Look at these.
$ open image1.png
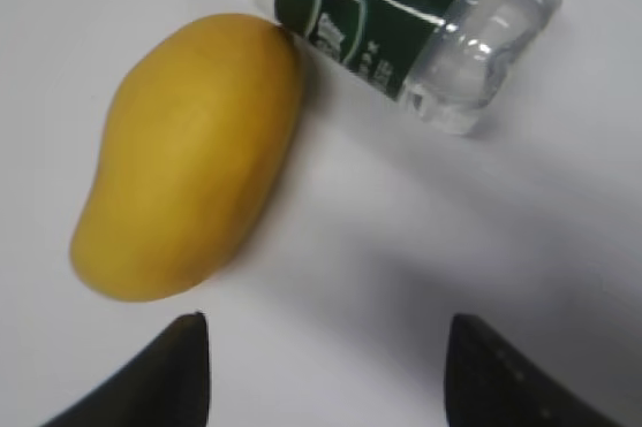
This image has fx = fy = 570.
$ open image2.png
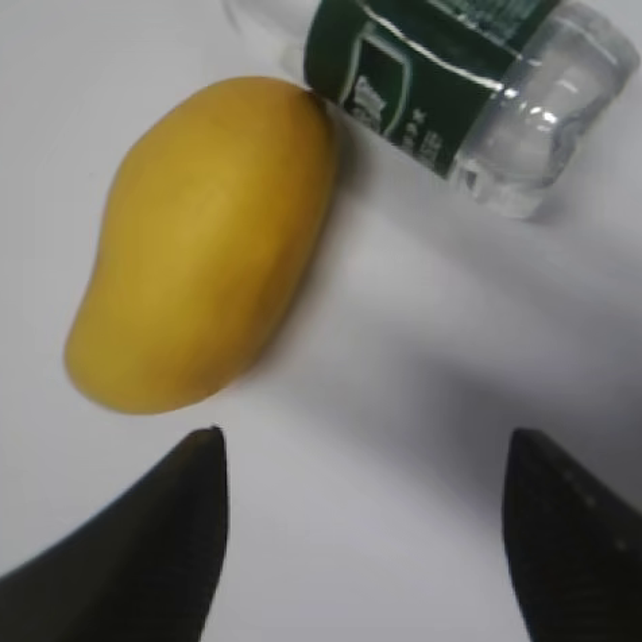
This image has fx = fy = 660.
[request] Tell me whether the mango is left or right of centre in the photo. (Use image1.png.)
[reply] left
